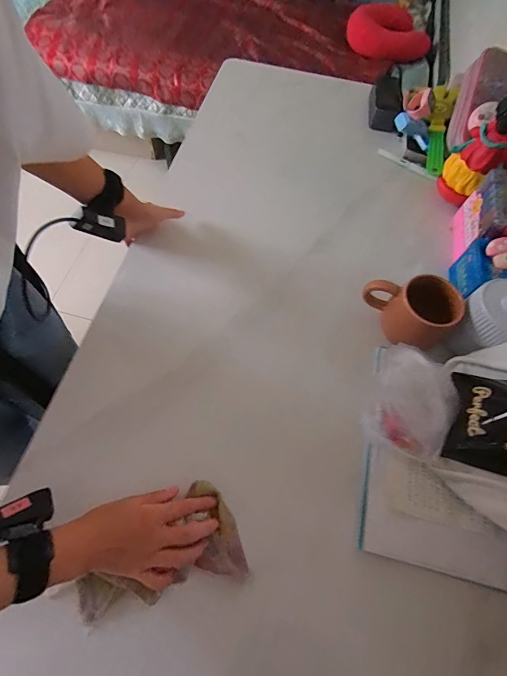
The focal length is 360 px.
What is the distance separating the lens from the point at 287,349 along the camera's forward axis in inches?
21.37

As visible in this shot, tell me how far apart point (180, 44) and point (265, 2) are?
485 mm

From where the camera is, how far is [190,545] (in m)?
0.417

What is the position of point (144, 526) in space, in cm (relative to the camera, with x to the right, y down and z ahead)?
(-11.7, 20.0, 41.1)

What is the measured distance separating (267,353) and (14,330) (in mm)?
348

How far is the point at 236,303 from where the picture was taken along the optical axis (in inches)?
22.61

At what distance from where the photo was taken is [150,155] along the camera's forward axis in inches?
64.12

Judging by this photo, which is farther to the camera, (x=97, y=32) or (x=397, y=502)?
(x=97, y=32)

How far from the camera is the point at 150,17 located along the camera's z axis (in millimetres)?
1365

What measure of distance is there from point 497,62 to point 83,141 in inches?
30.34

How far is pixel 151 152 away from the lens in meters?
1.612

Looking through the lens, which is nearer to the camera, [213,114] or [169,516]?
[169,516]

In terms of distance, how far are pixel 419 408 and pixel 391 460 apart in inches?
2.87

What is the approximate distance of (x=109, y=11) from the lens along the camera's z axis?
53.24 inches

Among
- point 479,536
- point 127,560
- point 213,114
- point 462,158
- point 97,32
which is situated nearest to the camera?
point 127,560

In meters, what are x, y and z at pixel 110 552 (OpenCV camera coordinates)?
(-0.145, 0.216, 0.392)

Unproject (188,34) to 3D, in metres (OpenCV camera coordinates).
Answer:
(-0.253, -1.170, 1.305)

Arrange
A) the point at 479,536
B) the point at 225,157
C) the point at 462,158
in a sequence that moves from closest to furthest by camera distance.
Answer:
the point at 479,536
the point at 462,158
the point at 225,157

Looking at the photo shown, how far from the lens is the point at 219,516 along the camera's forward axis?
0.451m

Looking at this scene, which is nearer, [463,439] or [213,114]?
[463,439]

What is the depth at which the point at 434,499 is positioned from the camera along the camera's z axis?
0.461 meters

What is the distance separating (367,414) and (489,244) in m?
0.311

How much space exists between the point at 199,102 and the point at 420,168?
93.2cm
